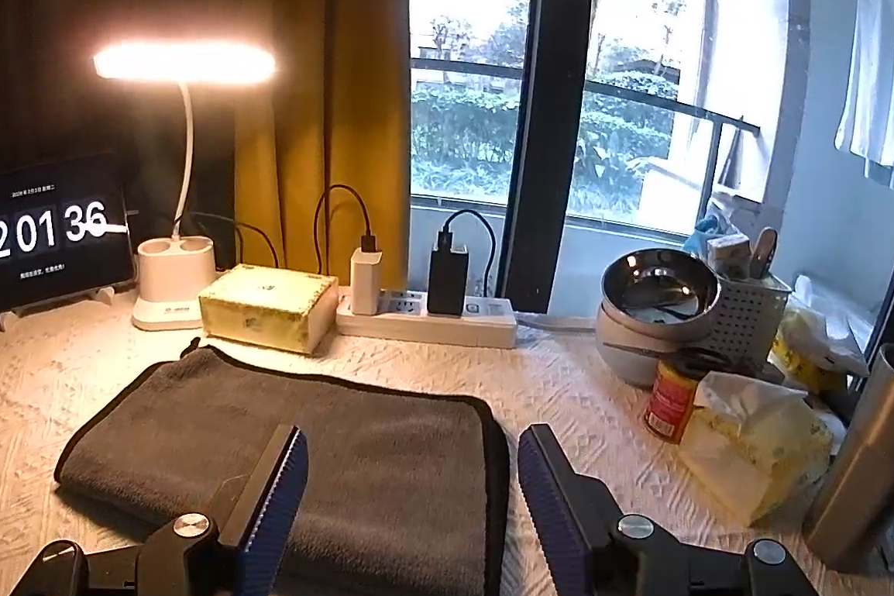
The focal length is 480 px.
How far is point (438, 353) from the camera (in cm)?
47.8
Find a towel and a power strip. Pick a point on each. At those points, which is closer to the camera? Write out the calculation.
Towel: pixel (408, 473), depth ≈ 31.0 cm
Power strip: pixel (486, 323), depth ≈ 49.1 cm
Comparison: 31.0 < 49.1
Closer to the camera: towel
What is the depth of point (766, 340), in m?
0.408
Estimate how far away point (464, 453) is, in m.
0.331
